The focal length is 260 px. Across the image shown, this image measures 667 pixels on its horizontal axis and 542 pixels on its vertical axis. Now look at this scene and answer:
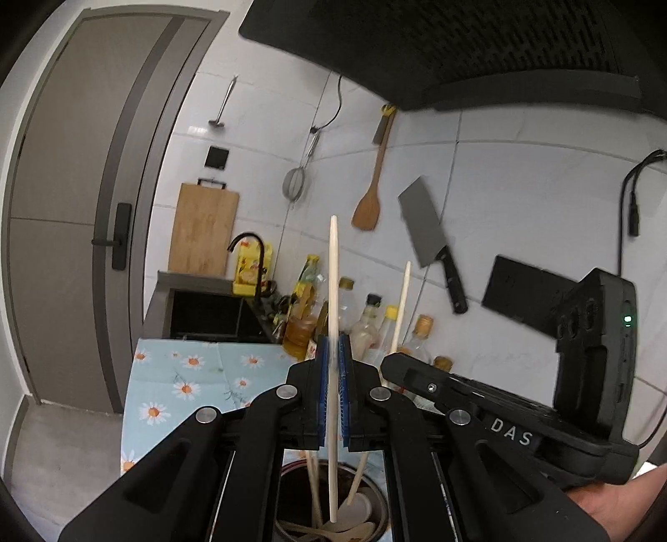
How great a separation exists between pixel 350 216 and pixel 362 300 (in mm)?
247

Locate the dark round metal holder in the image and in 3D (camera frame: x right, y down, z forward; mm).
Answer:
(295, 494), at (-38, 207, 181)

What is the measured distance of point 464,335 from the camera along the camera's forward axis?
406 millimetres

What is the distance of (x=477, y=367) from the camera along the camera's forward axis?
375 mm

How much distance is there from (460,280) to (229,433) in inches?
17.20

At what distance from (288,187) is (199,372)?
75.8 centimetres

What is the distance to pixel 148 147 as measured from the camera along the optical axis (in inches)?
28.80

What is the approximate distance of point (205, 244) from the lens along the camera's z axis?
96.3 centimetres

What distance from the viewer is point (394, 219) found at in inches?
22.86

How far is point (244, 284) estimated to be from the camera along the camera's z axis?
1.048 meters

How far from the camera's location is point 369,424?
7.1 centimetres

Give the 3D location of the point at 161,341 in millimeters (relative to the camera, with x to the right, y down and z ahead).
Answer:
(-448, 161, 542)

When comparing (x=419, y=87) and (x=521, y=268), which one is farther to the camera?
(x=419, y=87)

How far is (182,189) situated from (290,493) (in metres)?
1.034

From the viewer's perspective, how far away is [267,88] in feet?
2.888

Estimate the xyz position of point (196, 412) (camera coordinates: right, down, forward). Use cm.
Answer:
(-4.5, 4.3, 6.6)

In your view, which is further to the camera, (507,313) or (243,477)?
(507,313)
